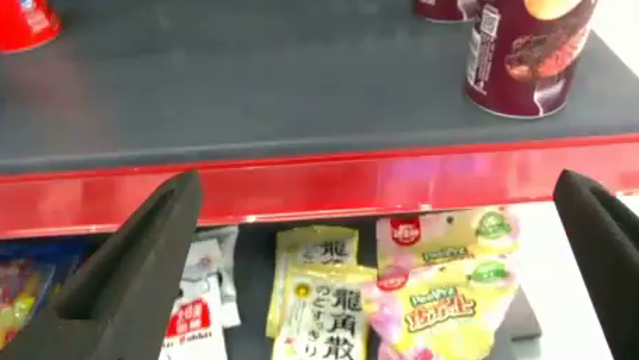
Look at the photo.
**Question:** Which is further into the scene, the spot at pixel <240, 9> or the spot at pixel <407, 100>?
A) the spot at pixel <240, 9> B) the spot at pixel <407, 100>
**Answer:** A

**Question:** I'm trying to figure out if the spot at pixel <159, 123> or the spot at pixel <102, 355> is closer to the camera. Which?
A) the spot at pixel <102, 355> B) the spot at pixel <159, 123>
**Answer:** A

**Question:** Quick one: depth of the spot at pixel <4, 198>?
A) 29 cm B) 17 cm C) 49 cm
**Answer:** A

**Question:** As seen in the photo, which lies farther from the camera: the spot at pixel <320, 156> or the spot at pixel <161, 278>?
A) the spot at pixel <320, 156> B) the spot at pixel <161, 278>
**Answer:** A

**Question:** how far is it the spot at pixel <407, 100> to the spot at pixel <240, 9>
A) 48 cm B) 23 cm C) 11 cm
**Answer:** B

